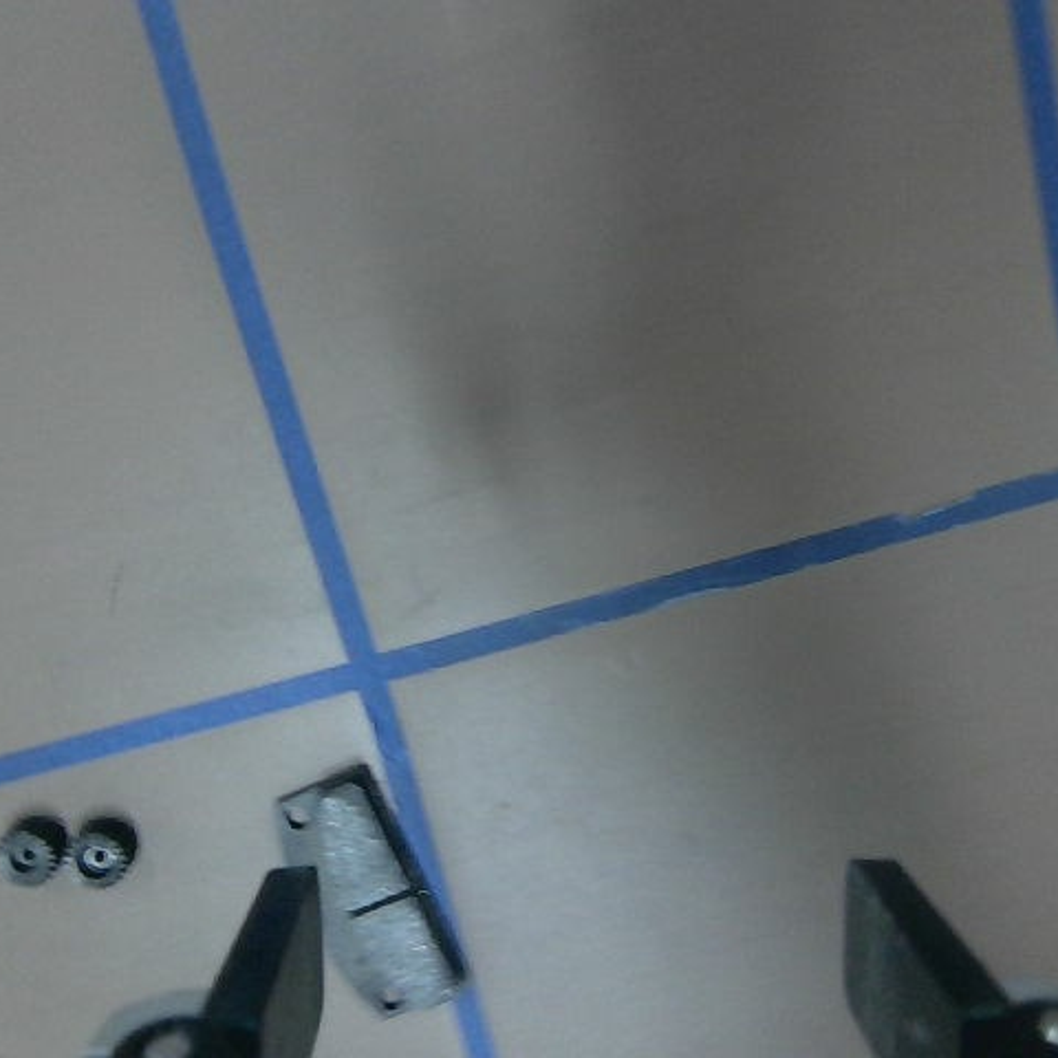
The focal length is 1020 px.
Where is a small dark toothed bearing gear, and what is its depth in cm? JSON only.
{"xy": [104, 847], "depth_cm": 34.3}
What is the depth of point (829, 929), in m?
0.354
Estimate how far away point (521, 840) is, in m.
0.349
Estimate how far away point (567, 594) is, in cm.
33.1
